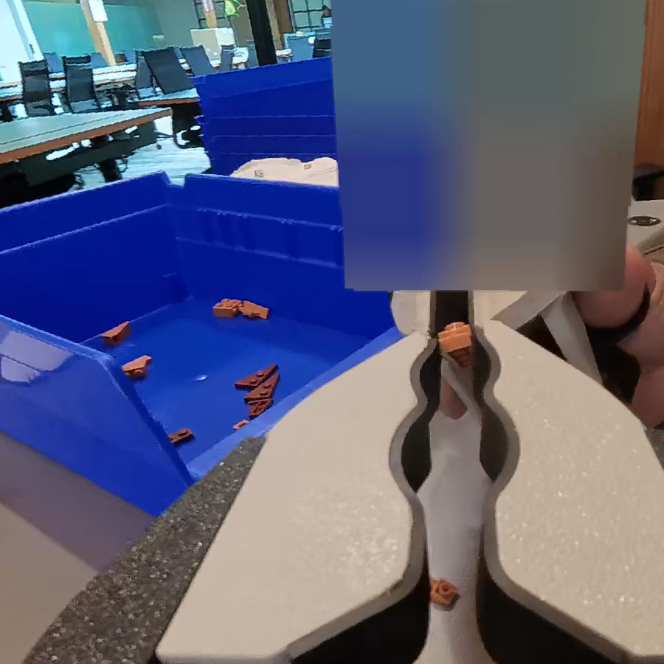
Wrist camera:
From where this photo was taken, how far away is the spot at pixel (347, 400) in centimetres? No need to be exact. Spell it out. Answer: ten centimetres
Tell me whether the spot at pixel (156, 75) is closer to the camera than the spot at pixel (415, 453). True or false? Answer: false
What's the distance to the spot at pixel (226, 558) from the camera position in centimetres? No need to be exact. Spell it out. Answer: eight centimetres
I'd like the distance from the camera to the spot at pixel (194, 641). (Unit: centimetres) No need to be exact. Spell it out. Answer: seven centimetres
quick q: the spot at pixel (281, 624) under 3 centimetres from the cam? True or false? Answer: false
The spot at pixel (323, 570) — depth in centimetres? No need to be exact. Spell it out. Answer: seven centimetres
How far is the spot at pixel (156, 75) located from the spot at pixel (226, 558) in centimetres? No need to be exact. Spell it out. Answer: five hundred twenty-nine centimetres
